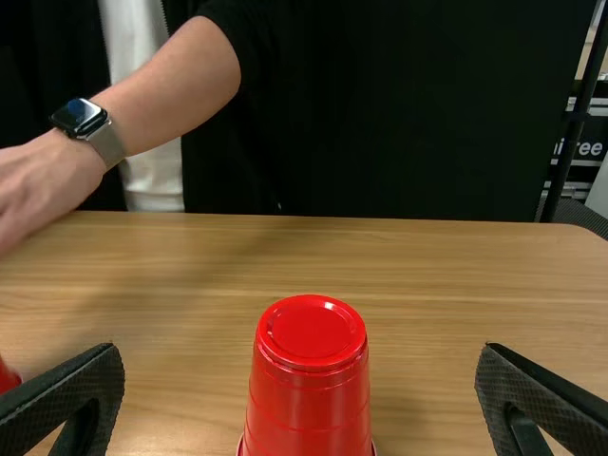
<question>From the camera, how far is the point at column 430, row 403?
A) 195 mm B) 300 mm</question>
<answer>B</answer>
<question>From the camera, how far is the point at column 389, row 435?
A) 274 mm B) 503 mm</question>
<answer>A</answer>
<question>From the camera, how far is the point at column 339, row 155?
A) 381 mm B) 678 mm</question>
<answer>B</answer>
<question>From the camera, how far is the point at column 410, row 424?
A) 142 mm B) 200 mm C) 101 mm D) 282 mm</question>
<answer>D</answer>
<question>From the camera, how far is the point at column 444, row 270?
A) 484 mm B) 263 mm C) 143 mm</question>
<answer>A</answer>
<question>From the camera, how far is the point at column 141, row 330?
A) 714 mm B) 103 mm C) 374 mm D) 196 mm</question>
<answer>C</answer>
<question>Depth estimate for the point at column 520, row 426, please.
A) 32 mm B) 50 mm C) 80 mm D) 127 mm</question>
<answer>C</answer>
<question>Estimate the true distance between the point at column 520, row 426 and the point at column 339, row 155.
A) 169 mm B) 1203 mm C) 325 mm D) 625 mm</question>
<answer>D</answer>
